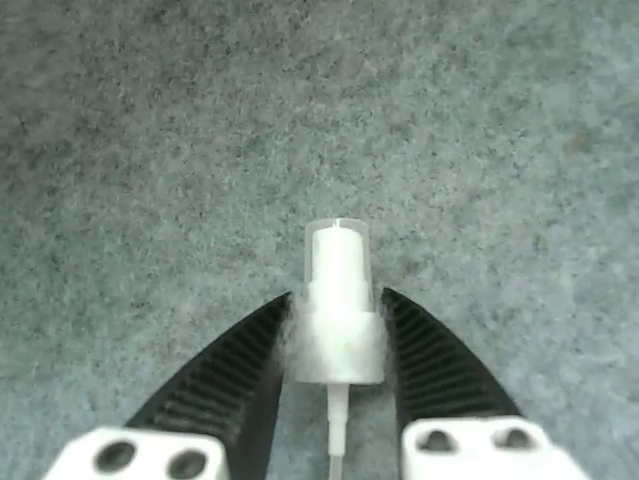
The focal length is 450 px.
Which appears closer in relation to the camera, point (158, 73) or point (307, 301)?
point (307, 301)

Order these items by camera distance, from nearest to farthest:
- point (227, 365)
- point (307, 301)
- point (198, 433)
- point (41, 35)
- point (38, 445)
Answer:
point (198, 433)
point (227, 365)
point (307, 301)
point (38, 445)
point (41, 35)

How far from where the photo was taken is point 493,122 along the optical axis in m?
0.135

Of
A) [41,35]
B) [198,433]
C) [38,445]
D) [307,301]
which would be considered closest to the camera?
[198,433]

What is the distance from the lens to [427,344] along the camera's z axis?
10.3cm

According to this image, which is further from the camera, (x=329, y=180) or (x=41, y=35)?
(x=41, y=35)

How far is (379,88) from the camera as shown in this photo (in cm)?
14.3

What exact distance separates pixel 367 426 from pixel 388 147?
3.22 inches

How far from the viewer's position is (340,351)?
0.111 meters

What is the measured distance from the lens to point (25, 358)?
14.7 cm

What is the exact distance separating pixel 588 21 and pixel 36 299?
7.68 inches

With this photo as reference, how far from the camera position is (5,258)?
0.154 metres

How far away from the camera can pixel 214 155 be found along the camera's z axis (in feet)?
0.486

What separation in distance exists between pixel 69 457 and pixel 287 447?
0.228 ft

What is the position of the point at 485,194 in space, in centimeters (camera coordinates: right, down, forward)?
(4.8, -1.3, 13.2)

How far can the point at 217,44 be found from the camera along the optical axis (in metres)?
0.155

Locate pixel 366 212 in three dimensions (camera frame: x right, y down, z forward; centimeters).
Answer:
(1.4, -0.8, 13.6)

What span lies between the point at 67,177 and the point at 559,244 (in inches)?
6.22

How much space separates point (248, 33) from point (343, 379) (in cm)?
11.7

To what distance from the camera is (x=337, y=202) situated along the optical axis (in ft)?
0.455

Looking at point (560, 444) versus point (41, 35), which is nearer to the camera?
point (560, 444)

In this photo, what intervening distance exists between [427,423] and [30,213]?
5.81 inches

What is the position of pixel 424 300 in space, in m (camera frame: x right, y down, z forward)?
(0.030, 0.017, 0.129)
